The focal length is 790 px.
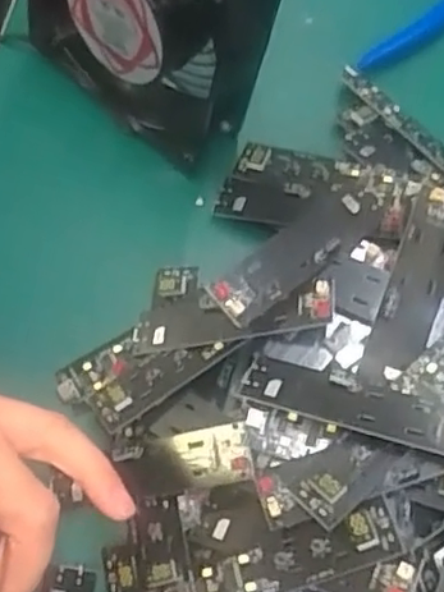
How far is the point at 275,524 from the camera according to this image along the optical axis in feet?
0.997

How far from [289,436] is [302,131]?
18.3cm

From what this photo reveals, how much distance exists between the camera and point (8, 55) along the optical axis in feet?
1.422

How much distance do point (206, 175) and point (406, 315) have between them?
0.438 ft

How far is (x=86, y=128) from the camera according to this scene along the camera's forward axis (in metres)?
0.417

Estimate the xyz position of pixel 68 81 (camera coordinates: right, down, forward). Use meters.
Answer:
(-0.083, -0.116, 0.424)

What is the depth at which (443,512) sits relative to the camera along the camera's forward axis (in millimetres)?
308

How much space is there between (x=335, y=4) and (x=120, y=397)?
10.48 inches

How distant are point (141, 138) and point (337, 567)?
231mm

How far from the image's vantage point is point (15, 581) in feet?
0.903

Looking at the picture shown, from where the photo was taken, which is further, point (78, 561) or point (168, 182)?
point (168, 182)

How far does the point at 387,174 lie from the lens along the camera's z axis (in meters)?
0.386

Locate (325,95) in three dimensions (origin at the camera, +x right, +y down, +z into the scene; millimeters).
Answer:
(55, -108, 435)

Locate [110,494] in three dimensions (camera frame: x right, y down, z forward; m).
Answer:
(-0.040, 0.072, 0.282)

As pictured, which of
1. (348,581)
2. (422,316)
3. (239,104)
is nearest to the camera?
(348,581)

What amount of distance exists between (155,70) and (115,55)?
0.027m

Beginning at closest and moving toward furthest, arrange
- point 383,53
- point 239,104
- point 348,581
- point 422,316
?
point 348,581
point 422,316
point 239,104
point 383,53

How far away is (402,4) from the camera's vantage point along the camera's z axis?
45.9 centimetres

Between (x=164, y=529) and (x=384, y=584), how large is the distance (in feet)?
0.307

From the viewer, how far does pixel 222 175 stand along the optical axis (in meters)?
0.405

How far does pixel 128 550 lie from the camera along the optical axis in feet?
1.074

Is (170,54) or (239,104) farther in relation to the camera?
(239,104)

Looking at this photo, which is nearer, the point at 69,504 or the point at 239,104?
the point at 69,504
